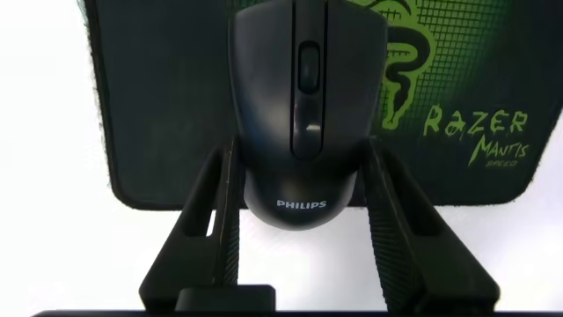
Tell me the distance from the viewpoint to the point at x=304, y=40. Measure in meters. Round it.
About 0.09 meters.
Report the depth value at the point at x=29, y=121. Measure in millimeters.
It's about 143 millimeters away.
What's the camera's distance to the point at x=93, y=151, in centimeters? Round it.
Estimated at 15 centimeters.
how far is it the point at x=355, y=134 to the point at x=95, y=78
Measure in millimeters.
Looks like 127 millimeters.
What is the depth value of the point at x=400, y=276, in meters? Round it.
I'd say 0.08 meters.
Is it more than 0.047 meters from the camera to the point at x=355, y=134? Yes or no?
yes
